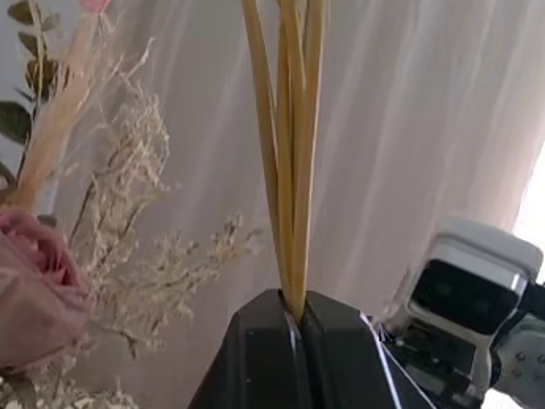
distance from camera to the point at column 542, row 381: 345 millimetres
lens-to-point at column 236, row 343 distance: 76 millimetres
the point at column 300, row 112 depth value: 90 millimetres
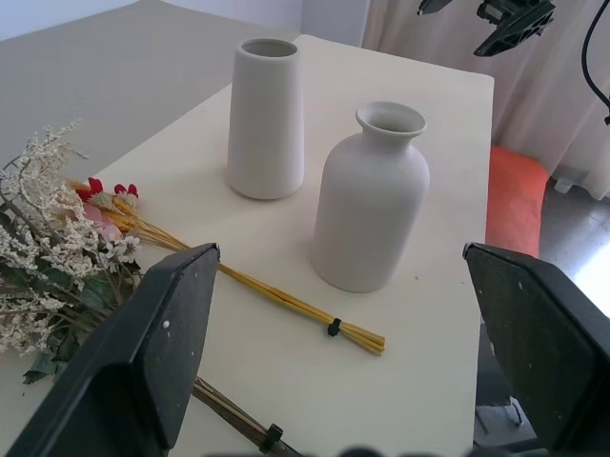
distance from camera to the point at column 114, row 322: 63 millimetres
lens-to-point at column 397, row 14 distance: 1255 millimetres
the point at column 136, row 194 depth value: 357 millimetres
